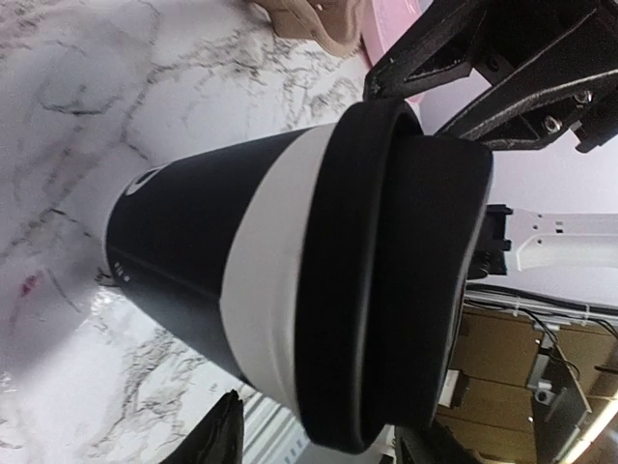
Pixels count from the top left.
1. Identify the one closer to the camera: pixel (510,418) or pixel (301,109). Answer in JSON.
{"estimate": "pixel (301,109)"}
2. Identify the one closer to the camera: pixel (321,84) or pixel (139,442). Answer in JSON.
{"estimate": "pixel (139,442)"}
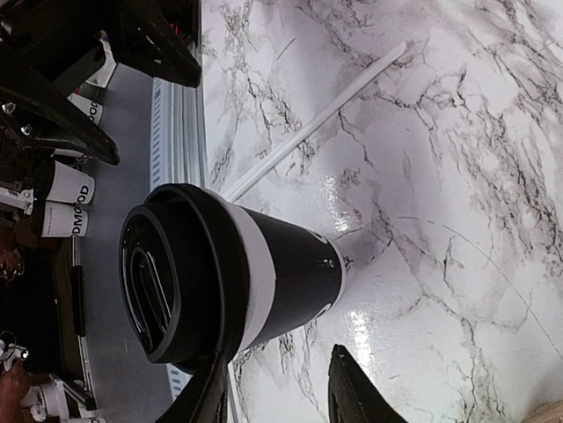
3. Identify the one closer to the camera: pixel (384,168) or pixel (146,324). Answer in JSON.
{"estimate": "pixel (146,324)"}
4. Identify the one closer to the camera: pixel (503,358) or pixel (365,202). Answer in JSON.
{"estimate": "pixel (503,358)"}
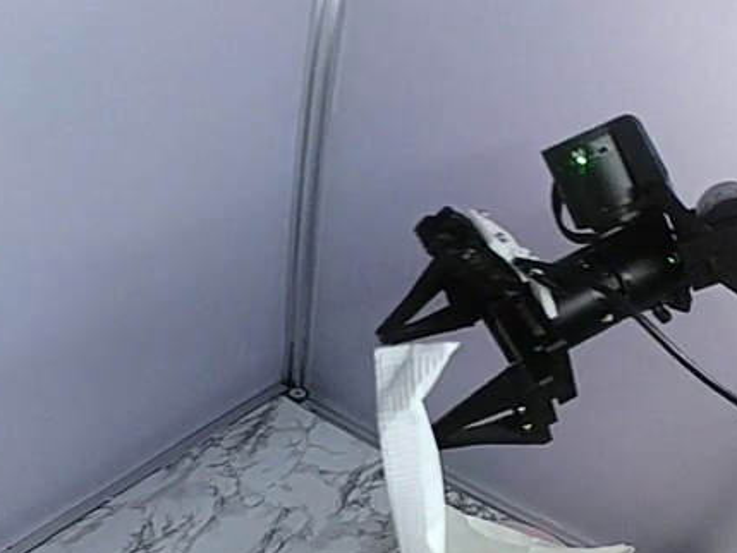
5. Identify the one closer to the camera: pixel (641,277) or pixel (609,462). Answer in JSON.
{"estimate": "pixel (641,277)"}
6. Identify the one closer to the camera: pixel (414,141) or pixel (629,81). Answer in JSON.
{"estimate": "pixel (629,81)"}
